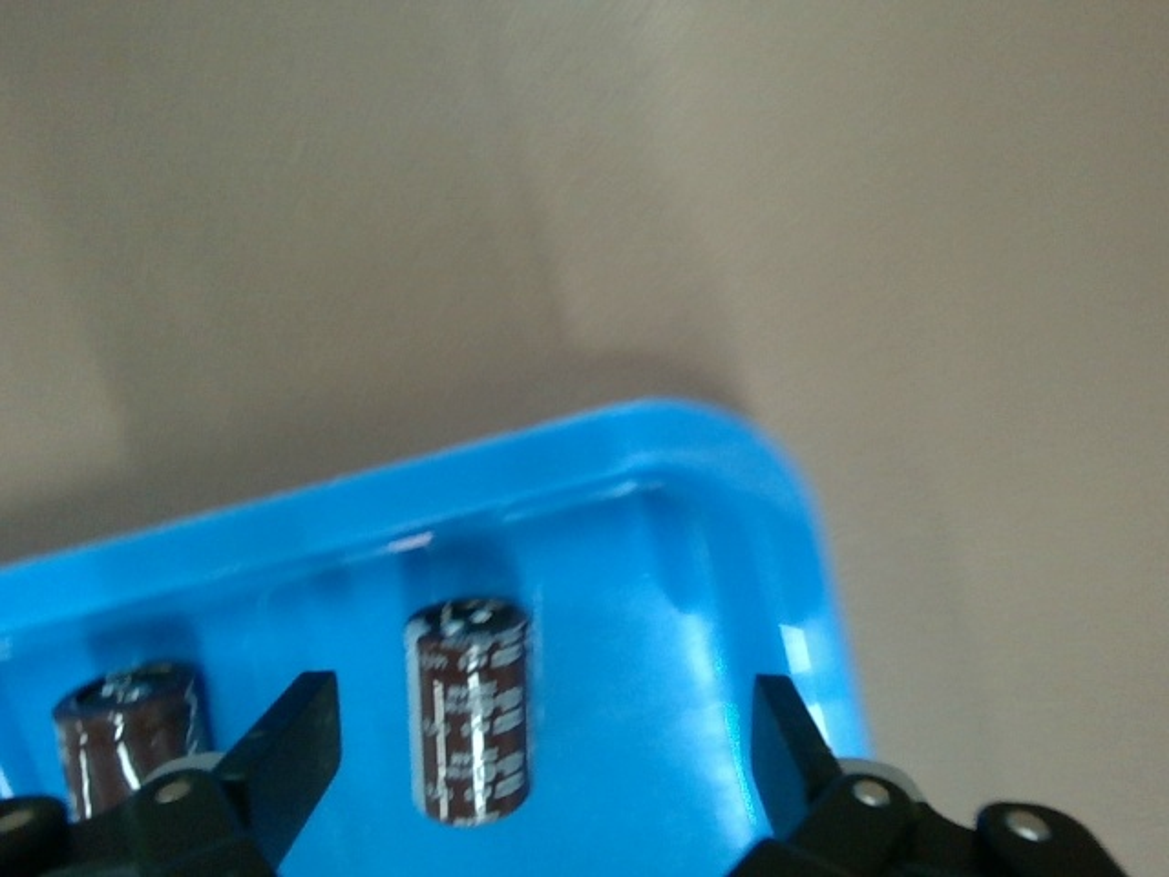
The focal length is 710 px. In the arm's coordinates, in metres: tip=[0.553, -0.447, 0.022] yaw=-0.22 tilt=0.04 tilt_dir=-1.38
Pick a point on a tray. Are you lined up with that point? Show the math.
Tray: at (605, 441)
Where the gripper would land: (550, 669)
Gap right in the picture ≈ 0.015 m
Gap up in the picture ≈ 0.065 m
Picture right, in the arm's axes = (cos(yaw), sin(yaw)) = (cos(-0.22), sin(-0.22)) = (0.976, -0.218)
Picture up, in the arm's axes = (-sin(yaw), cos(yaw)) = (0.218, 0.976)
Move = gap right × picture right + gap up × picture up = 0.015 × (0.976, -0.218) + 0.065 × (0.218, 0.976) = (0.029, 0.060) m
Target = tip + move = (0.553, -0.447) + (0.029, 0.060) = (0.582, -0.387) m
Distance to move = √(0.029² + 0.060²) = 0.067 m
Lined up (within 0.02 m)? 0.067 ≥ 0.02, so no
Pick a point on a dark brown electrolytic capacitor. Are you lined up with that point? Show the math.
Dark brown electrolytic capacitor: at (466, 711)
Where the gripper would land: (550, 669)
Gap right in the picture ≈ -0.017 m
Gap up in the picture ≈ 0.004 m
Picture right, in the arm's axes = (cos(yaw), sin(yaw)) = (cos(-0.22), sin(-0.22)) = (0.976, -0.218)
Picture up, in the arm's axes = (-sin(yaw), cos(yaw)) = (0.218, 0.976)
Move = gap right × picture right + gap up × picture up = -0.017 × (0.976, -0.218) + 0.004 × (0.218, 0.976) = (-0.016, 0.008) m
Target = tip + move = (0.553, -0.447) + (-0.016, 0.008) = (0.537, -0.439) m
Distance to move = √((-0.016)² + 0.008²) = 0.018 m
Lined up (within 0.02 m)? 0.018 < 0.02, so yes
